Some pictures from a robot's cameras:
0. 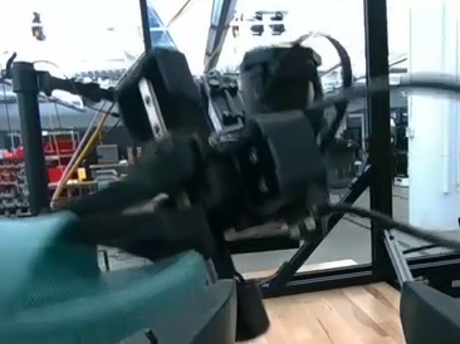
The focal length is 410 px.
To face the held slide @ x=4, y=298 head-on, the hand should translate 4.2 in left and 0.6 in down.
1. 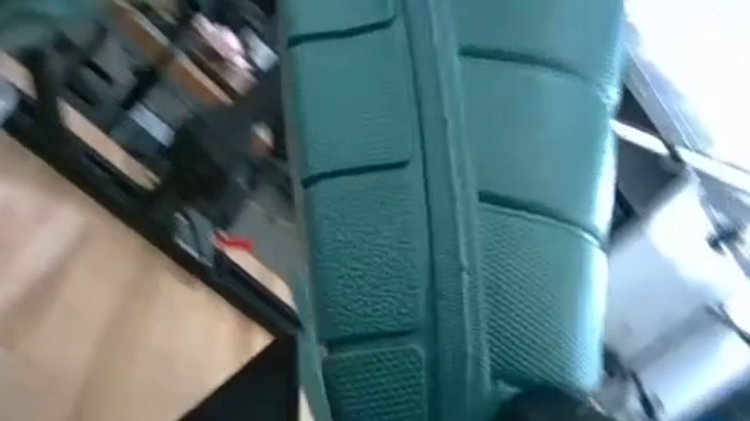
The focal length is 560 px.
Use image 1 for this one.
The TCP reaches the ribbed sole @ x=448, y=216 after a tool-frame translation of 0.2 in right, 1.3 in up and 0.7 in back.
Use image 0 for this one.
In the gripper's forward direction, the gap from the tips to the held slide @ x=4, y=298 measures 1.0 in.
